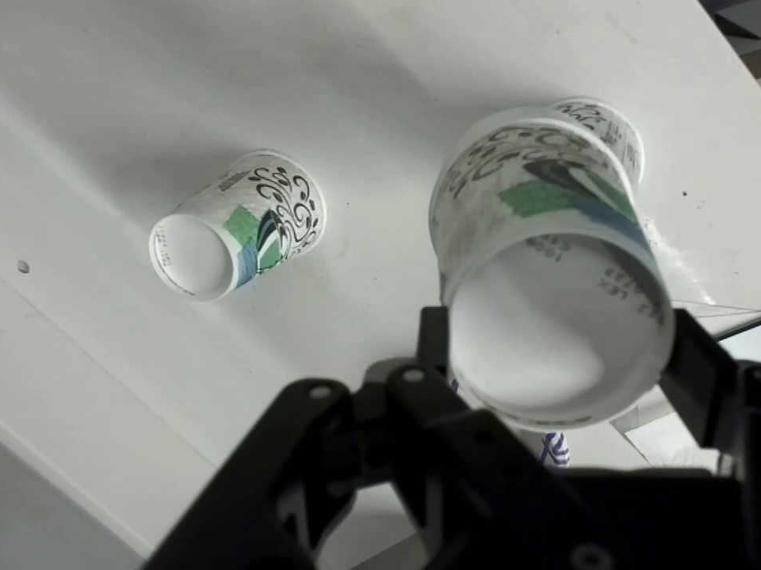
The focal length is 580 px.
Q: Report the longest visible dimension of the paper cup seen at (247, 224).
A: Roughly 12.9 cm at its longest.
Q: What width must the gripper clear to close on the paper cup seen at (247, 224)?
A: I'd estimate 6.8 cm.
